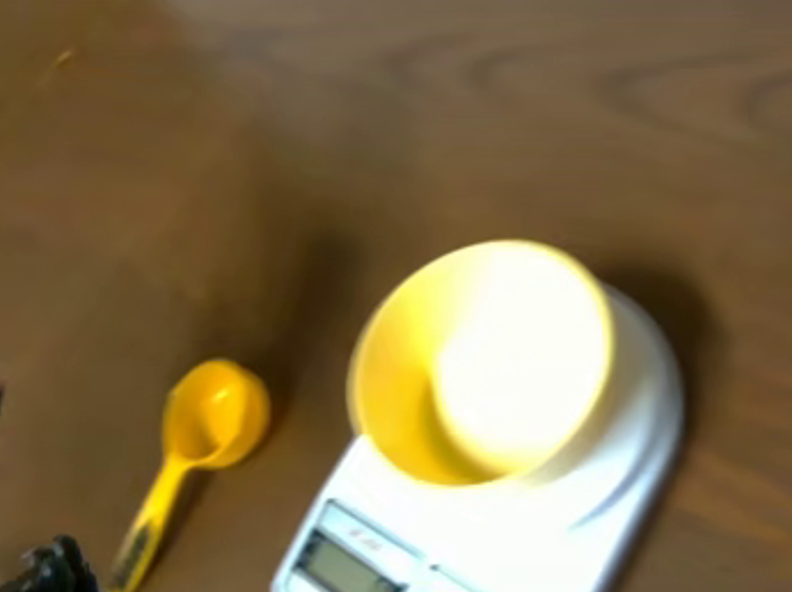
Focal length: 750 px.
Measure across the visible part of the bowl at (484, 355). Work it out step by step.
Real size ≈ 11.9 cm
Edges: (390, 459), (582, 267)
Size in the image = sqrt((582 - 390)^2 + (459 - 267)^2) = 272 px
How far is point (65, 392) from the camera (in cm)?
56.9
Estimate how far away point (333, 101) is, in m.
0.614
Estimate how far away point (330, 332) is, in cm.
48.3
